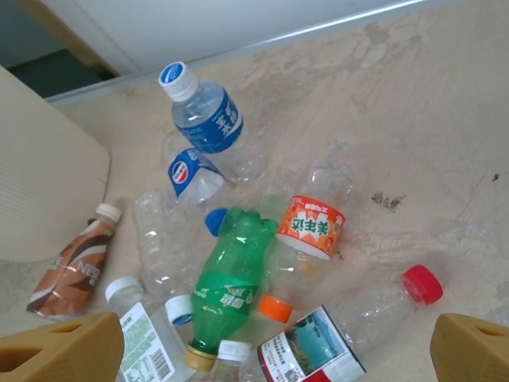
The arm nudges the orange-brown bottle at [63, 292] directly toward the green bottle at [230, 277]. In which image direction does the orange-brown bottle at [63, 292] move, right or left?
Right.

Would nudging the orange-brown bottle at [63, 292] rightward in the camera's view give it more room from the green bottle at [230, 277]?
No.

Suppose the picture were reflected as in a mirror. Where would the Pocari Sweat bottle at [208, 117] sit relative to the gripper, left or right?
Right.

